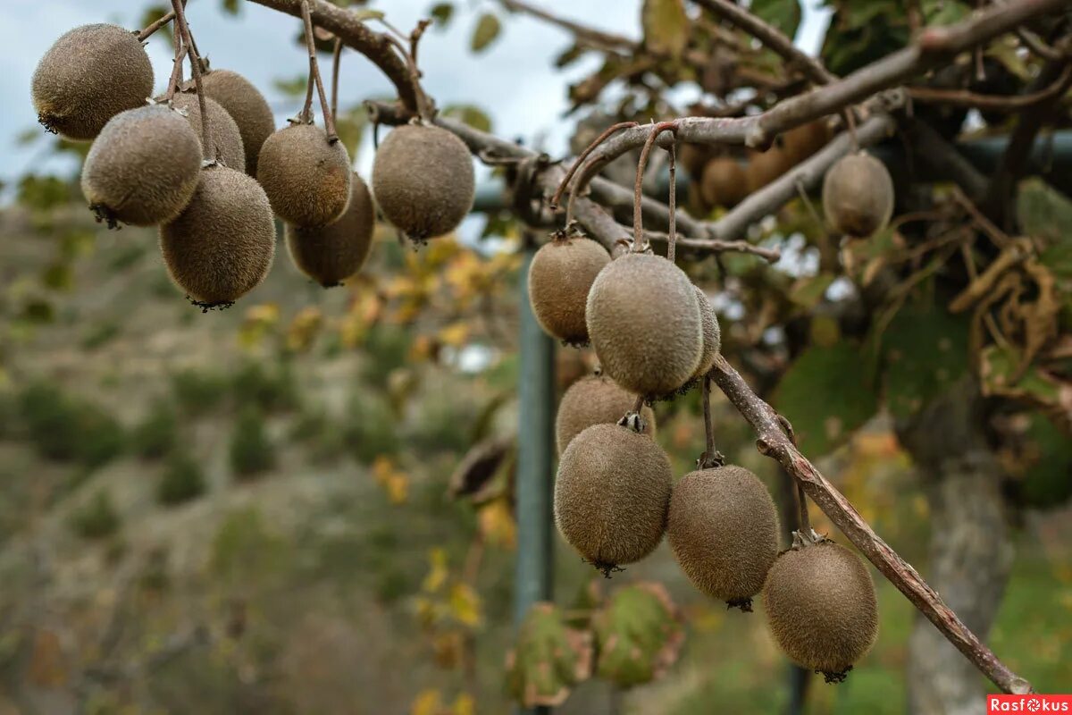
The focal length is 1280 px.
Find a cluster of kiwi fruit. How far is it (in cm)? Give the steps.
Position in the image: (221, 188)
Edge pixels: (32, 81), (450, 226)
Apparent span = sqrt((450 - 32)^2 + (226 - 81)^2) = 442 px
Real span ≈ 19.1 cm
Distance = focal length * real span / apparent span = 1280 * 19.1 / 442 = 55.3 cm
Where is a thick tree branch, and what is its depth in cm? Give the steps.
Position in the image: (859, 526)
Edge pixels: (712, 369), (1011, 691)
Apparent span = sqrt((1011 - 712)^2 + (691 - 369)^2) = 439 px
Real span ≈ 16.7 cm
Distance = focal length * real span / apparent span = 1280 * 16.7 / 439 = 48.7 cm
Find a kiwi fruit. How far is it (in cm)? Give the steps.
Position in the image: (612, 495)
Edge pixels: (607, 574), (615, 424)
Apparent span = sqrt((615 - 607)^2 + (574 - 424)^2) = 150 px
Real span ≈ 6.5 cm
Distance = focal length * real span / apparent span = 1280 * 6.5 / 150 = 55.5 cm
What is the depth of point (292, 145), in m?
0.583
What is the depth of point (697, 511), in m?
0.549
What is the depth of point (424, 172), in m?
0.643
